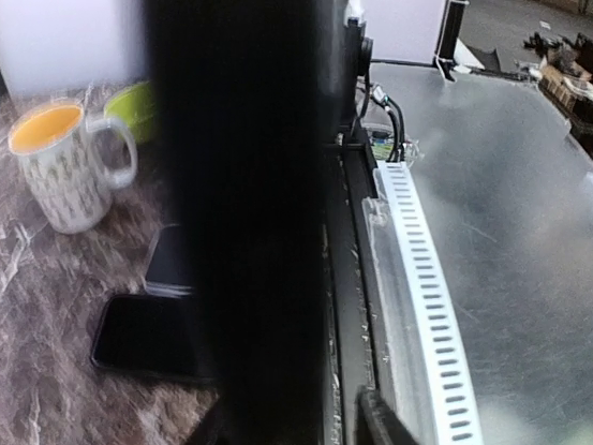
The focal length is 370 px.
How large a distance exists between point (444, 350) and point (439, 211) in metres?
0.168

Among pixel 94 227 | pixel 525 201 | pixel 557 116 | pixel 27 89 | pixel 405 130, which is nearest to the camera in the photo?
pixel 94 227

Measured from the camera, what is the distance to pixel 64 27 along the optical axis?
58.9cm

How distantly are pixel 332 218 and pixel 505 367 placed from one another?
22.9 centimetres

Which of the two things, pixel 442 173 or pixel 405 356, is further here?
pixel 442 173

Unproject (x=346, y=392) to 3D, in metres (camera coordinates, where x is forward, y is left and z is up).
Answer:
(0.263, -0.039, -0.132)

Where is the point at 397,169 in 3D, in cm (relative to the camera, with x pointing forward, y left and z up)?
(44.2, -12.5, 6.5)

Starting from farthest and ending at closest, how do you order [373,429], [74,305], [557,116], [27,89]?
[27,89], [557,116], [74,305], [373,429]

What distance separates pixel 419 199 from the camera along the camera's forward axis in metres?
0.408

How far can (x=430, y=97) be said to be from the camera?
1.921 feet

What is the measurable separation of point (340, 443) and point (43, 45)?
888mm

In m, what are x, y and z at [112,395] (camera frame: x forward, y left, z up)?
(0.249, 0.148, -0.140)

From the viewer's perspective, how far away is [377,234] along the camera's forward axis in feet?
1.217

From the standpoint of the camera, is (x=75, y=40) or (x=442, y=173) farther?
(x=75, y=40)

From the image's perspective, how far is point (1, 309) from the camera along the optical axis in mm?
289

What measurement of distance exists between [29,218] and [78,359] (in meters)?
0.218

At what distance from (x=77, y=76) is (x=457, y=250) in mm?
812

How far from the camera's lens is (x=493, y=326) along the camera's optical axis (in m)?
0.297

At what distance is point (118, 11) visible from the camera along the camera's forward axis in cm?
58.3

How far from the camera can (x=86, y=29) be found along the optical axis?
60.1 cm

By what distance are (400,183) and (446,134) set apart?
15.3cm

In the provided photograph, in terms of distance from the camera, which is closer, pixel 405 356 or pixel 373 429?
pixel 373 429

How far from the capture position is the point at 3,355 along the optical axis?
0.256m
